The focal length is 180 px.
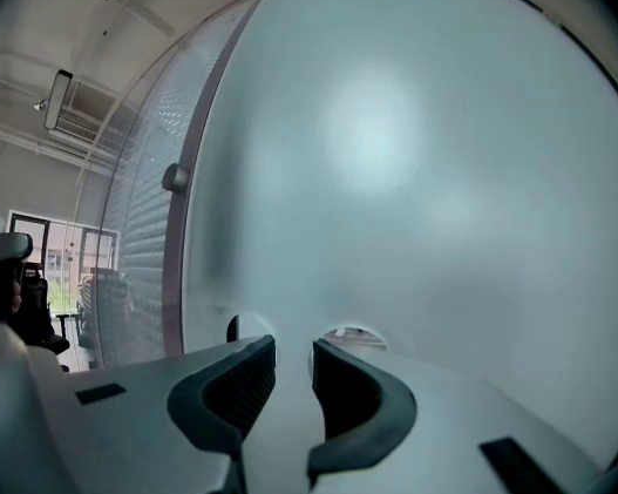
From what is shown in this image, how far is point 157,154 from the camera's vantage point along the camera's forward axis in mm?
236

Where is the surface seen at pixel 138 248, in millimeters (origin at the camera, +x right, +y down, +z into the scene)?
(-277, 1, 219)

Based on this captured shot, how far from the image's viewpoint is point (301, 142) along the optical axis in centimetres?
16.1

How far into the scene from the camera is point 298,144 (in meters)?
0.162

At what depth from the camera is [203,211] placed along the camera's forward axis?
0.176 metres

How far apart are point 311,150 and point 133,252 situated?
331 millimetres

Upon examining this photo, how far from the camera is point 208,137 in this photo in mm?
188

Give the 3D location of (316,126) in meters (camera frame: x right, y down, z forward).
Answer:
(0.008, -0.123, 0.160)

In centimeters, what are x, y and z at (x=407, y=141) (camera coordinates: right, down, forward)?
(8.4, -8.9, 12.8)

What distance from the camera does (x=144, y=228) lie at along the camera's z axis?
21.7 cm

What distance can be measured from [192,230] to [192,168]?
2.82 inches

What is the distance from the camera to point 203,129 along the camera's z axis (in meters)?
0.175

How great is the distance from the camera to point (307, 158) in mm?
157

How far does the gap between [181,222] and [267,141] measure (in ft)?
0.417

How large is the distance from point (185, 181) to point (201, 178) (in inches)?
0.91

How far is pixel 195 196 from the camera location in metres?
0.179
